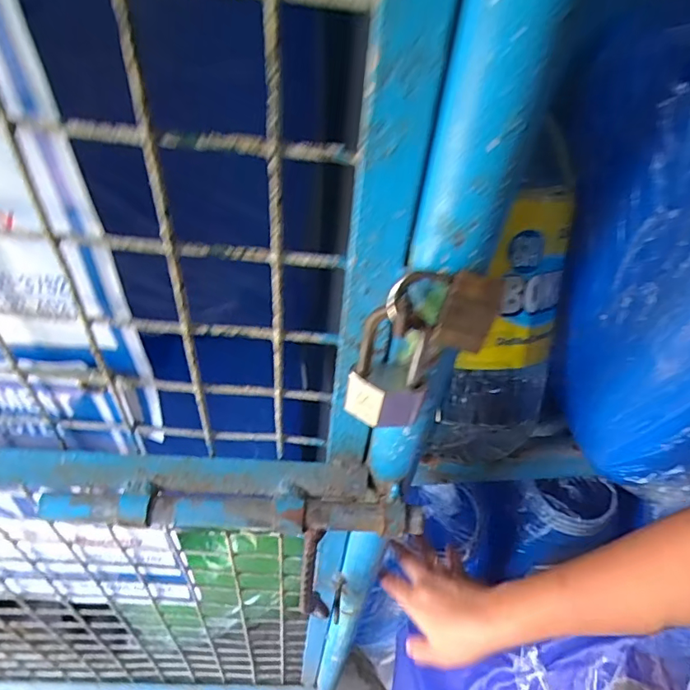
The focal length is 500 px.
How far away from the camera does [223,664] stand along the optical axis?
85.2 cm

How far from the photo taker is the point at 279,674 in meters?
0.908

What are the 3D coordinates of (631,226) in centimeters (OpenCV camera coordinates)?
(24.8, -10.2, 43.5)

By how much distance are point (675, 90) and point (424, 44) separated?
298 mm

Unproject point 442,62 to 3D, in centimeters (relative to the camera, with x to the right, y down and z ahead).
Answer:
(3.4, -9.8, 17.4)

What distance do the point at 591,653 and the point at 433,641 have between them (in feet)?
0.442

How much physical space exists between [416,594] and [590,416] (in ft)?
0.824

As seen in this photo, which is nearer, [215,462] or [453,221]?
[453,221]

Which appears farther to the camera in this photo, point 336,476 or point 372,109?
point 336,476

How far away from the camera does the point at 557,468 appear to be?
0.575 metres

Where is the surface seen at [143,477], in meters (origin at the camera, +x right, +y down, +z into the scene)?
(-0.144, 0.095, 0.361)

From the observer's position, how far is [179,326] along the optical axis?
278 mm

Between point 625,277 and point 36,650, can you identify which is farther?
point 36,650

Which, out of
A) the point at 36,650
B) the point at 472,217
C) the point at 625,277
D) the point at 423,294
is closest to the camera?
the point at 472,217

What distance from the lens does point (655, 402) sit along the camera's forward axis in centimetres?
45.9

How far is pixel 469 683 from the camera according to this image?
50.1 centimetres

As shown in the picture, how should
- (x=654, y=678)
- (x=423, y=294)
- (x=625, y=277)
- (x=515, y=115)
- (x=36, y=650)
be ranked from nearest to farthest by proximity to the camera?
(x=515, y=115)
(x=423, y=294)
(x=654, y=678)
(x=625, y=277)
(x=36, y=650)

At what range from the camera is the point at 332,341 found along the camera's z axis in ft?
0.940

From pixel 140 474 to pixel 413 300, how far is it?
242mm

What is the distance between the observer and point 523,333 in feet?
1.596

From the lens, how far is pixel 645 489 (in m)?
0.528

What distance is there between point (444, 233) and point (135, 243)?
0.145 metres

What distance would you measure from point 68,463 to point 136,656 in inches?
24.74
